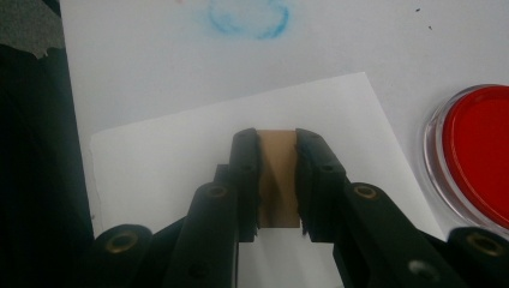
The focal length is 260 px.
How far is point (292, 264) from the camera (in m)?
0.12
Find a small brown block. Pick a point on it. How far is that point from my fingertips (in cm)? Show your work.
Where the fingertips would meet: pixel (274, 159), depth: about 11.2 cm
Small brown block: pixel (277, 214), depth: about 9.6 cm
Forward = object depth - fingertip depth = 9.6 - 11.2 = -1.6 cm
Right of the fingertips: about 0.0 cm
Down from the fingertips: about 1.9 cm
Distance = sqrt(forward^2 + right^2 + down^2) = sqrt((-1.6)^2 + 0.0^2 + 1.9^2) = 2.5 cm
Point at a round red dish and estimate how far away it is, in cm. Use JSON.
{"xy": [475, 123], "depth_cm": 13.1}
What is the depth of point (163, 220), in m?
0.12
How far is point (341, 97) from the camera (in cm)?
14.5
